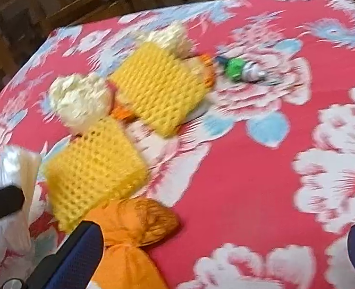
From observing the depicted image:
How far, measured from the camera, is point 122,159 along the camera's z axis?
0.214 meters

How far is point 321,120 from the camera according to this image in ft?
0.676

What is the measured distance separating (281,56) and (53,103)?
0.237 meters

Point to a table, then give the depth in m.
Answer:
(261,173), 0.192 m

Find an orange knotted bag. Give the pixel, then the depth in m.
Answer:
[136, 243], 0.167 m

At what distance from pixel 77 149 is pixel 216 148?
11.6cm

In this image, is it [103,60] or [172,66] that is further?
[103,60]

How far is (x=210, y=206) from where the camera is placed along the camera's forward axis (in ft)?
0.613

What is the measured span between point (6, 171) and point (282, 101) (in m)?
0.224

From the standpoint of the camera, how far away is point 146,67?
254 millimetres

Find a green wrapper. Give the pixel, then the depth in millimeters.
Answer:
(238, 66), 253 millimeters

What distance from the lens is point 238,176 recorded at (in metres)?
0.196

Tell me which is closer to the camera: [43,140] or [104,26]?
[43,140]

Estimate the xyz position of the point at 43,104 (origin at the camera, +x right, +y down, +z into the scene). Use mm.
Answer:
(-182, -51, 357)

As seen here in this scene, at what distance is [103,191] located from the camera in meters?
0.204

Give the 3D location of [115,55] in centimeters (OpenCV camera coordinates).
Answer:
(-8.9, -12.0, 38.4)

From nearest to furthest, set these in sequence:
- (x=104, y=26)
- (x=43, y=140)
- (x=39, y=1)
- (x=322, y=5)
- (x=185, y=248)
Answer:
(x=185, y=248) → (x=43, y=140) → (x=322, y=5) → (x=104, y=26) → (x=39, y=1)

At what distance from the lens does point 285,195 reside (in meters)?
0.175

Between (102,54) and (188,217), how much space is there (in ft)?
0.997

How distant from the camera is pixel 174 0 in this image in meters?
2.051
